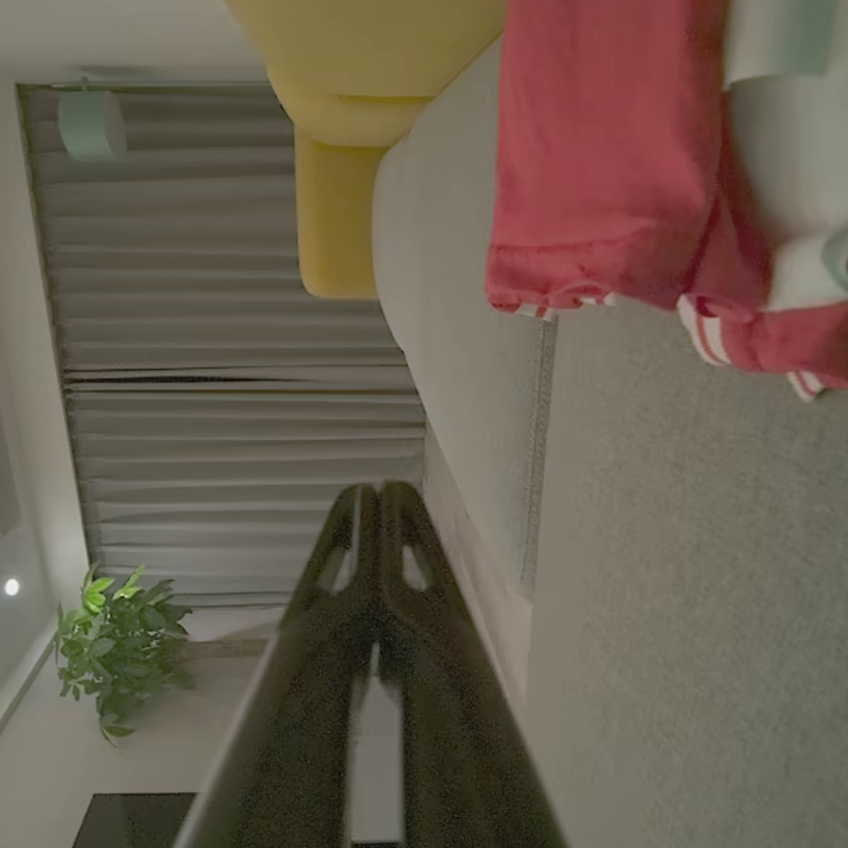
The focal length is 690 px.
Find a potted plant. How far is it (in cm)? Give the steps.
Location: (120, 634)
Edge pixels: (62, 694), (173, 605)
Apparent size = √((173 − 62)² + (694 − 605)²) = 142 px
Actual size ≈ 73.3 cm
Distance = focal length × actual size / apparent size = 690 × 73.3 / 142 = 356.2 cm
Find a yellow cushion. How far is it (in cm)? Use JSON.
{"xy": [337, 169], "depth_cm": 262.4}
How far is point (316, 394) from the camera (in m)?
3.892
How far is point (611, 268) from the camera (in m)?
0.161
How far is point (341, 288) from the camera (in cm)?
286.4
